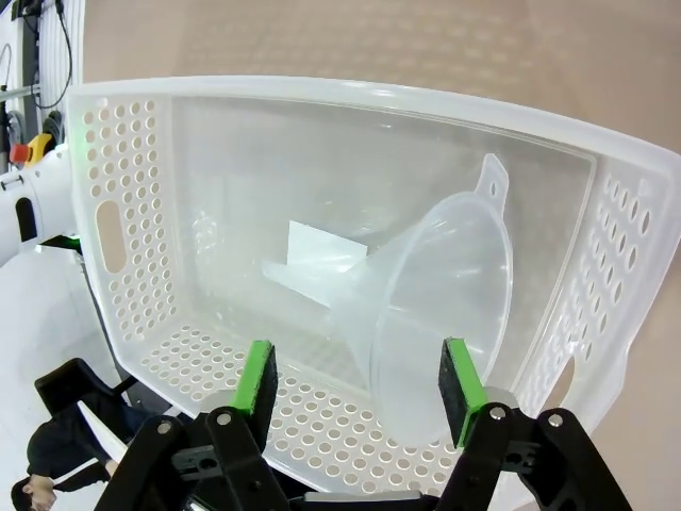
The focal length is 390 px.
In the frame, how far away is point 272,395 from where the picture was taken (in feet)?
0.403

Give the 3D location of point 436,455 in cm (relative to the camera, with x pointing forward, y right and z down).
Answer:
(22.0, 6.0, 12.2)

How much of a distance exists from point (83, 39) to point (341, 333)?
36.0 cm

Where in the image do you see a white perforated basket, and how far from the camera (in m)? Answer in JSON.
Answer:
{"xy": [118, 309], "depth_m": 0.251}

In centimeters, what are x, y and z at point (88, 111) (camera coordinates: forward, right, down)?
(18.6, -15.6, -9.4)

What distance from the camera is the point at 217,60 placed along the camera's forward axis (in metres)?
0.206

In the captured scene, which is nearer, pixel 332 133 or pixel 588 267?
pixel 588 267

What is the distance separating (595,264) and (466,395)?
0.088 meters

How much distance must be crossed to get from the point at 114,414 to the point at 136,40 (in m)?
1.928

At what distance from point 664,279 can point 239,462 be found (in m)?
0.192

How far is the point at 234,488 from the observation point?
71mm

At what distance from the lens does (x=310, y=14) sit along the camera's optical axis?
0.169 m

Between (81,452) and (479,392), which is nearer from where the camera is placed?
(479,392)

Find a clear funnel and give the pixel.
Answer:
[426,309]

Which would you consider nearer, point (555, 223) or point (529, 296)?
point (555, 223)

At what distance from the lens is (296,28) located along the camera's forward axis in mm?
176

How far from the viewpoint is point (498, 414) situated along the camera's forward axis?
0.312 feet

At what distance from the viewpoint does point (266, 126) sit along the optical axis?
20.9 centimetres

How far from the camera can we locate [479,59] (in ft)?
0.473
